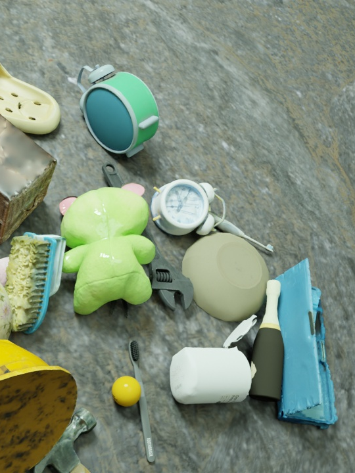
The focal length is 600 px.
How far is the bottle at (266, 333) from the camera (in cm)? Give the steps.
Edges: (271, 279), (265, 400)
True span parallel to the image plane ~ 18.4 cm
Span in the image = sqrt((271 - 265)**2 + (400 - 279)**2) = 121 px
Depth = focal length * true span / span in the image = 600 * 18.4 / 121 = 91.2 cm
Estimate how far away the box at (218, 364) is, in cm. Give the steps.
Edges: (242, 321), (242, 401)
True span parallel to the image plane ~ 11.5 cm
Span in the image = 401 - 321 = 80 px
Depth = focal length * true span / span in the image = 600 * 11.5 / 80 = 86.2 cm
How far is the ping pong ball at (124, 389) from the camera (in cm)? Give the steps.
Edges: (126, 375), (126, 407)
True span parallel to the image plane ~ 4.3 cm
Span in the image = 407 - 375 = 32 px
Depth = focal length * true span / span in the image = 600 * 4.3 / 32 = 80.6 cm
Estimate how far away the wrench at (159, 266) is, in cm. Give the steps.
Edges: (102, 168), (190, 304)
True span parallel to the image plane ~ 25.6 cm
Span in the image = sqrt((190 - 102)**2 + (304 - 168)**2) = 162 px
Depth = focal length * true span / span in the image = 600 * 25.6 / 162 = 94.8 cm
